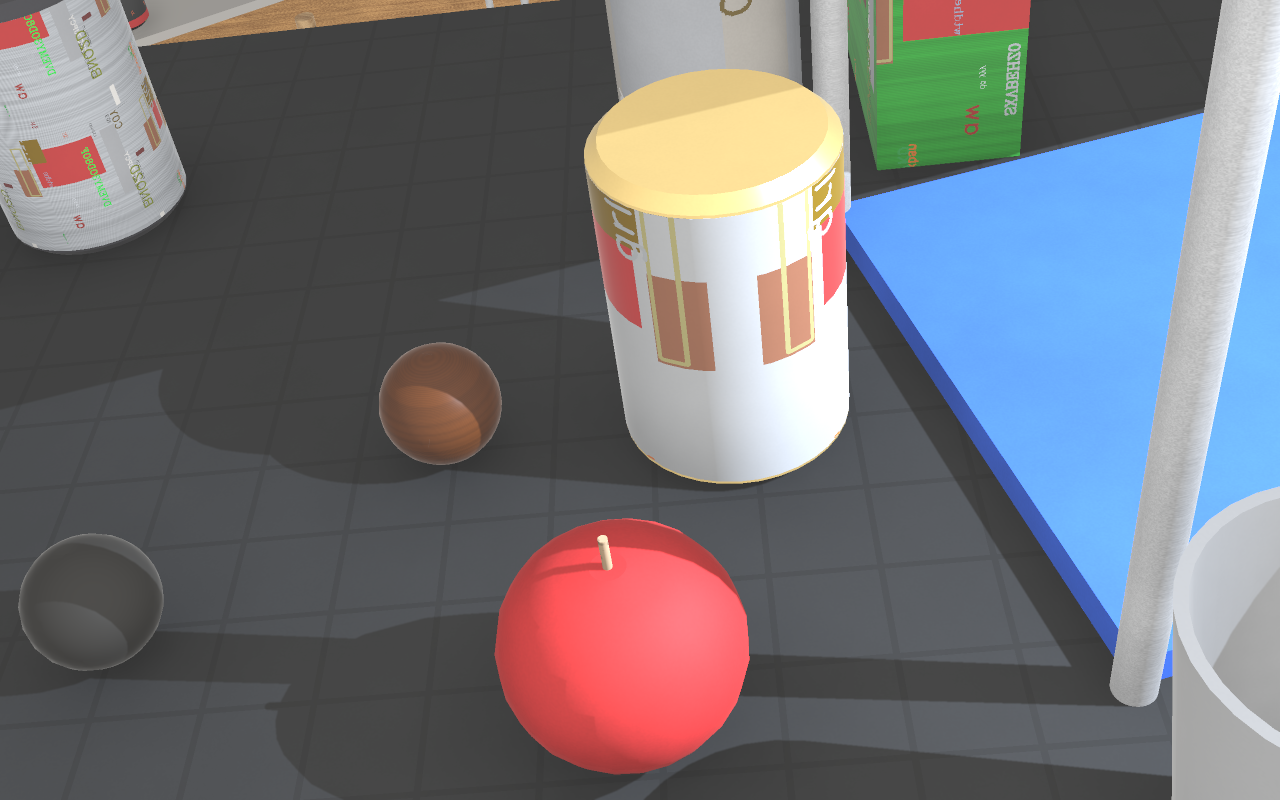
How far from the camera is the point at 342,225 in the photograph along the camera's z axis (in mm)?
600

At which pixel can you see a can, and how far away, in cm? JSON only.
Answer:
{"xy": [725, 270], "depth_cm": 40.4}

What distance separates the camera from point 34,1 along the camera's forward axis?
1.758ft

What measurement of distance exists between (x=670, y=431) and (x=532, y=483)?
0.053m

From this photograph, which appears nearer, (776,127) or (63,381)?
(776,127)

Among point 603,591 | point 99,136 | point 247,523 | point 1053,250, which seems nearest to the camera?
point 603,591

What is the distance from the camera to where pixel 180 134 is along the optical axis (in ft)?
2.197

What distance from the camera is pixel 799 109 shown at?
41.9 cm

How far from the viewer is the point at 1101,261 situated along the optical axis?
1.670 feet

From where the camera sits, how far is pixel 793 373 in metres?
0.436

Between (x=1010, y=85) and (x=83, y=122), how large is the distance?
35.6cm

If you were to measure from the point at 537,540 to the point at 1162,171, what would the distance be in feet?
0.896

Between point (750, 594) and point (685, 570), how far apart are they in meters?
0.070

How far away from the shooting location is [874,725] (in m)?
0.393

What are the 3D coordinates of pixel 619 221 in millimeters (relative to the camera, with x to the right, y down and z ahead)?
(-6, -49, 408)

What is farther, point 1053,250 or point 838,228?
point 1053,250

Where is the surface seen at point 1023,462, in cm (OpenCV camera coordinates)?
(11.5, 1.9, 44.2)

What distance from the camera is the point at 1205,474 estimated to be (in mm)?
430
